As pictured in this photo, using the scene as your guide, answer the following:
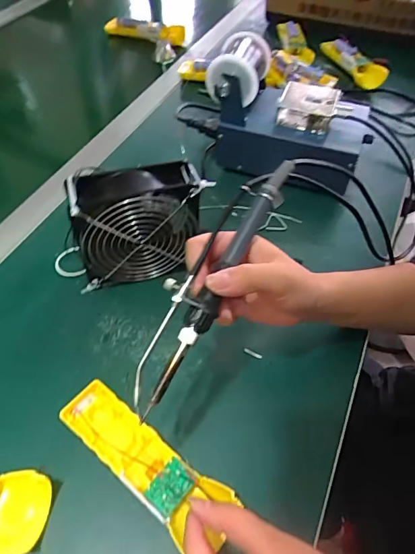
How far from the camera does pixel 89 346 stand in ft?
1.339

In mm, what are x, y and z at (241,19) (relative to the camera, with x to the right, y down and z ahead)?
(67, -503, 803)

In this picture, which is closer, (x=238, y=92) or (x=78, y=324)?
(x=78, y=324)

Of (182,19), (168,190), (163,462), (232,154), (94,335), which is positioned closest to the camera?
(163,462)

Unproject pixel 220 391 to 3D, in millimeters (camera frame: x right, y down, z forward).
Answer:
(12, 107, 386)

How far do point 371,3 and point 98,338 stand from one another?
2.356 ft

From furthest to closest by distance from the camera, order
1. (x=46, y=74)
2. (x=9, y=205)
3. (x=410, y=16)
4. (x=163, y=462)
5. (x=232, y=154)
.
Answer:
(x=46, y=74) → (x=9, y=205) → (x=410, y=16) → (x=232, y=154) → (x=163, y=462)

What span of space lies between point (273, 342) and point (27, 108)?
154.4 cm

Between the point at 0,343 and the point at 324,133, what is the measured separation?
43.2cm

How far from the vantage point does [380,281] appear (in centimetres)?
37.6

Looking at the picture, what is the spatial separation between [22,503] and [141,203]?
0.257 m

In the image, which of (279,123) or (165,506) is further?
(279,123)

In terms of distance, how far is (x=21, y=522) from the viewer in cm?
30.0

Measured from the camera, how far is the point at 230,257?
305 mm

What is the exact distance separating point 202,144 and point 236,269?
13.88 inches

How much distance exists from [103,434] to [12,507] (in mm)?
81

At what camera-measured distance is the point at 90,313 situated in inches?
16.94

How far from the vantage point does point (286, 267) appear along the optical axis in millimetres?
294

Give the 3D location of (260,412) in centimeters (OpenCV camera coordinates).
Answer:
(4.8, 12.4, 37.6)

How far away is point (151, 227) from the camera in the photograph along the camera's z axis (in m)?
0.396

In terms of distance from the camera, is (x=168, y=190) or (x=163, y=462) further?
(x=168, y=190)

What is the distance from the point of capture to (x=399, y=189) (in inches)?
22.03

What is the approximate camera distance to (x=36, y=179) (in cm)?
119.3
